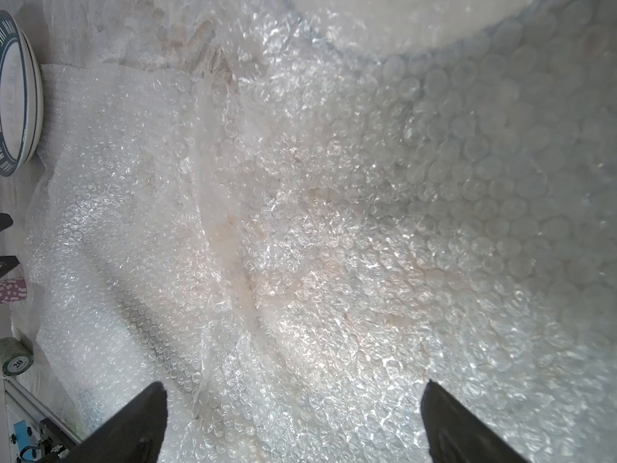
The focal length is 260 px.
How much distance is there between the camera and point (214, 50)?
0.693 feet

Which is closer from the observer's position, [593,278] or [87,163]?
[593,278]

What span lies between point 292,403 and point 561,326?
6.69 inches

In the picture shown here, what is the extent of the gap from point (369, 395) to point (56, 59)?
1.711ft

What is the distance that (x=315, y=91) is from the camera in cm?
17.4

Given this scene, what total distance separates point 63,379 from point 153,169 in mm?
359

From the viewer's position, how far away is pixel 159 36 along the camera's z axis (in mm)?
240

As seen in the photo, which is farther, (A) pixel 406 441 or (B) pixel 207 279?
(B) pixel 207 279

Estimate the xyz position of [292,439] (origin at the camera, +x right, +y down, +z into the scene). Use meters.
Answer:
(-0.013, 0.151, 0.198)

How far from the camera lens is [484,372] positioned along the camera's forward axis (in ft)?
0.47

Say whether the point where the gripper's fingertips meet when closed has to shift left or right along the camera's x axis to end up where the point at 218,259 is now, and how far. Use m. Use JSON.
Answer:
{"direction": "left", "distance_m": 0.074}

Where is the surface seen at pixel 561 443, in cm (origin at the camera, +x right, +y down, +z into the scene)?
(12.2, 9.6, 13.1)

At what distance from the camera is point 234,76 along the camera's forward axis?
20.3 centimetres

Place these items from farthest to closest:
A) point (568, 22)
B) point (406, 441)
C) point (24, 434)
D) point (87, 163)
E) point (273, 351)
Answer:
1. point (24, 434)
2. point (87, 163)
3. point (273, 351)
4. point (406, 441)
5. point (568, 22)

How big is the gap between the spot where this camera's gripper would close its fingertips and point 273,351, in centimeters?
11.5

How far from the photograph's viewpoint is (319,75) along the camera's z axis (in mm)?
172

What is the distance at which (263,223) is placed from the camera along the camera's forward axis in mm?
199

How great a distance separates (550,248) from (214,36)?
25.9 centimetres

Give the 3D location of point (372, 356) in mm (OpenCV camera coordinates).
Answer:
(40, 75, 168)

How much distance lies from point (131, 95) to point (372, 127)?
258 mm

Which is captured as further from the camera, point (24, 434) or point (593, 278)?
point (24, 434)

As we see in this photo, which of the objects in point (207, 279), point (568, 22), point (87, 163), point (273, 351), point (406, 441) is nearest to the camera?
point (568, 22)

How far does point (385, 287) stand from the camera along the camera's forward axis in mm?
163

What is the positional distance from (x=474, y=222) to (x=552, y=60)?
0.07 meters

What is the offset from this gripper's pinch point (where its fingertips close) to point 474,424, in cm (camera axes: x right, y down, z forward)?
(5.0, -0.4, -2.2)

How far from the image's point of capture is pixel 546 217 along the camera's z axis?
0.13 m

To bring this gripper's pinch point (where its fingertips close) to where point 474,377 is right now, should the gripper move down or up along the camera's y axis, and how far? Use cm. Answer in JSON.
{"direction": "down", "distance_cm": 2.2}
